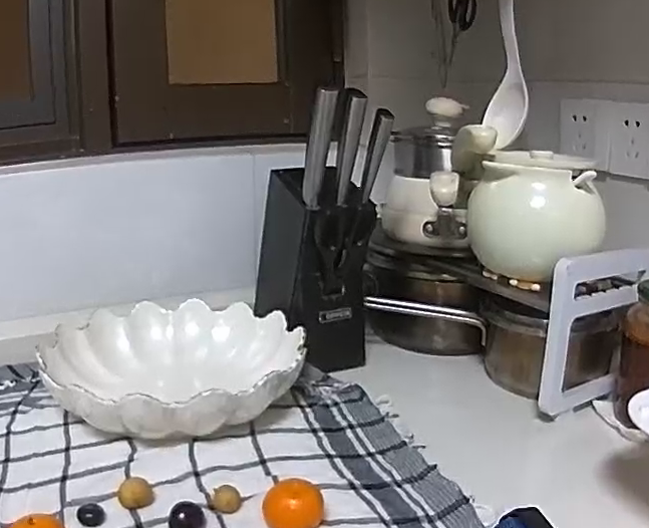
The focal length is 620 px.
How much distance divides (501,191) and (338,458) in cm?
30.6

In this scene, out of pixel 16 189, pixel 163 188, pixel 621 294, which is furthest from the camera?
pixel 163 188

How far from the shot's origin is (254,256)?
845 mm

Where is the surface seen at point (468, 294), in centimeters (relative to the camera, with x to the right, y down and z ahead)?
(17.7, 3.5, 74.1)

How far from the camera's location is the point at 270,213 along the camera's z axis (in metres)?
0.728

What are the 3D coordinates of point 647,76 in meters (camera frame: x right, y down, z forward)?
(0.383, -0.224, 0.634)

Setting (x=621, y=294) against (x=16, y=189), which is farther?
(x=16, y=189)

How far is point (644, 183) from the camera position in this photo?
25.98 inches

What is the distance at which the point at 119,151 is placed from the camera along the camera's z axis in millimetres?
791

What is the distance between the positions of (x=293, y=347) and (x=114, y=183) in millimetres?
309

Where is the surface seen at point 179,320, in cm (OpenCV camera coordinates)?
(-17.7, 6.8, 73.7)

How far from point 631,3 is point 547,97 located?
0.184m

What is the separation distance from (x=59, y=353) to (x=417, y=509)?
40.9 centimetres

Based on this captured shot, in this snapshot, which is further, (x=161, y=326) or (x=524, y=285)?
(x=161, y=326)

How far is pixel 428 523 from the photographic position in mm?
432

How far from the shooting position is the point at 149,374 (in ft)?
2.229

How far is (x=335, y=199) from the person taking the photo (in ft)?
2.163

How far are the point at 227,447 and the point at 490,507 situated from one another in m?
0.240

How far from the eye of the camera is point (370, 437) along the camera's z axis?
56.1 cm

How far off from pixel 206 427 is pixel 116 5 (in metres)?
0.566

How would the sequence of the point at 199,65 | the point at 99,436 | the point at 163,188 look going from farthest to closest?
1. the point at 199,65
2. the point at 163,188
3. the point at 99,436

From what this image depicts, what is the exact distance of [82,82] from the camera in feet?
2.459

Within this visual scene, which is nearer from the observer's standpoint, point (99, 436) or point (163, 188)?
point (99, 436)
